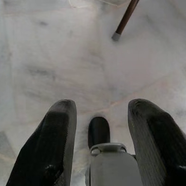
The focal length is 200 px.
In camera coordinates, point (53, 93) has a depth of 0.649 m.
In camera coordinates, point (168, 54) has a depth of 0.673 m.
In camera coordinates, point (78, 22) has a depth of 0.672 m.
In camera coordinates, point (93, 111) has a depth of 0.647 m.
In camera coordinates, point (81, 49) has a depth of 0.664 m.
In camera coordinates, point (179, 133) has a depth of 0.066 m.
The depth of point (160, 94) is 0.661 m.
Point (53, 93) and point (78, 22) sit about 0.263 m from each other.
